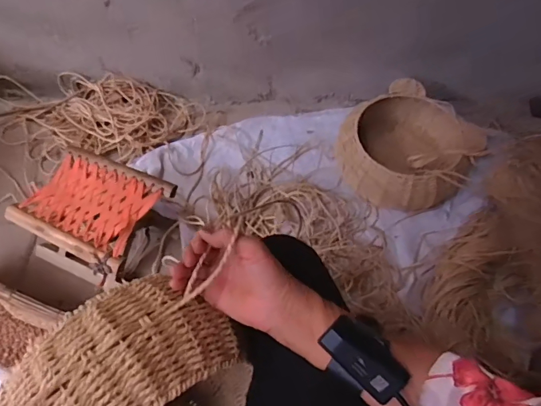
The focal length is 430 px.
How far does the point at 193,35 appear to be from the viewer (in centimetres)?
112.9

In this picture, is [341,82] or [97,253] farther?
[341,82]

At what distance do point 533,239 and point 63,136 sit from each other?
1.18 m

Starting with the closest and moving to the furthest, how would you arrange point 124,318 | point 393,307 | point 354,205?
point 124,318 → point 393,307 → point 354,205

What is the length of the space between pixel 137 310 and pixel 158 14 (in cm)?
90.4

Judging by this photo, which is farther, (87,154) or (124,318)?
(87,154)

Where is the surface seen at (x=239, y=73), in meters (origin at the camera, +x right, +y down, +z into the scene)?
(-0.092, -0.375, 1.238)

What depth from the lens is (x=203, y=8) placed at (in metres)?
1.04

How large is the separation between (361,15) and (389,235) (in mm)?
586

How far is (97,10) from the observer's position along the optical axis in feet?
3.48

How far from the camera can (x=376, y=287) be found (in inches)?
39.25

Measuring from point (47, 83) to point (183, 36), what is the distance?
1.508 ft

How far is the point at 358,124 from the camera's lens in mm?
1134

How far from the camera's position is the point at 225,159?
1.20 meters

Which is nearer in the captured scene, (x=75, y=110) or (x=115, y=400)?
(x=115, y=400)

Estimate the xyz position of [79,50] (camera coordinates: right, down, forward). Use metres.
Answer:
(-0.544, -0.433, 1.174)

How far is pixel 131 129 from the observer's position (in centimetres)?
119.4

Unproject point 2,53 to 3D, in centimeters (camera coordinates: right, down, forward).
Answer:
(-76.7, -42.7, 115.6)

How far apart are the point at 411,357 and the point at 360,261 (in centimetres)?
67.6

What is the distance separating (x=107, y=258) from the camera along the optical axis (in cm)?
80.0

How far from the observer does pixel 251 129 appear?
125.4 centimetres

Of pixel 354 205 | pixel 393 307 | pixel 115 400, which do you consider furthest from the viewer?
pixel 354 205

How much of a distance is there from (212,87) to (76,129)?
1.352ft
